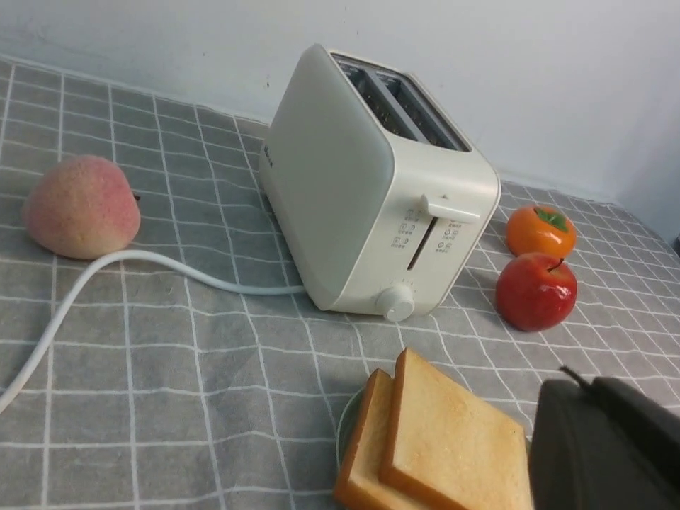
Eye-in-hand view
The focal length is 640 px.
Query: Which is nearer to us in this shot, pixel (336, 121) or pixel (194, 191)?
Result: pixel (336, 121)
Query: Give an estimate of the distance between pixel (656, 469) and pixel (647, 341). In mm, please. Leave out the unit.
Result: 808
Query: please estimate depth for pixel (647, 341)
In mm, please. Leave out the unit.
Result: 816
